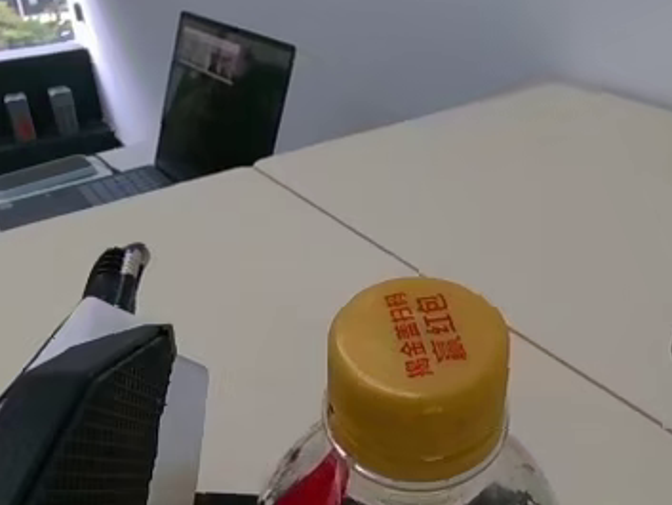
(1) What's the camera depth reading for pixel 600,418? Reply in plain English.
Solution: Estimated at 338 mm.
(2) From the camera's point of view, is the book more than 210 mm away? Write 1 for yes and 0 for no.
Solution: I can't see the book here.
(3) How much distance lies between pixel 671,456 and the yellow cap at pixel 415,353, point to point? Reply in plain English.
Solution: Just about 253 mm.
